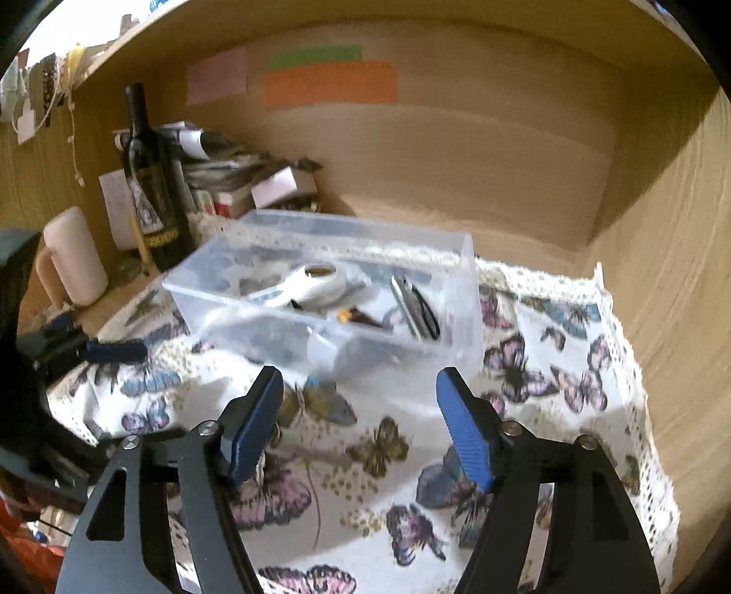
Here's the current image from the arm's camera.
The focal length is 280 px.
**Is the point at <248, 162> in excess of 200 millimeters from the lens?**
Yep

**Which of the two, the point at <374, 87> or the point at <156, 388>, is further from the camera?**
That would be the point at <374, 87>.

**Measure how far the point at <312, 442> and the point at <457, 218> are from each other. Answer in millimetres.**
Roughly 345 millimeters in a straight line.

**How far away does the point at <457, 218> sit from the point where this was shot in millimetres?**
That's 379 millimeters.

**Which one is more in the foreground, the point at <169, 117> or the point at <312, 442>?**
I'd say the point at <312, 442>.

**How far is the point at <256, 71> to the point at <169, 117> in millimetres?**
Close to 235 millimeters.

**What's the distance from my viewpoint to the point at <256, 71> in millimetres?**
About 304 millimeters from the camera.

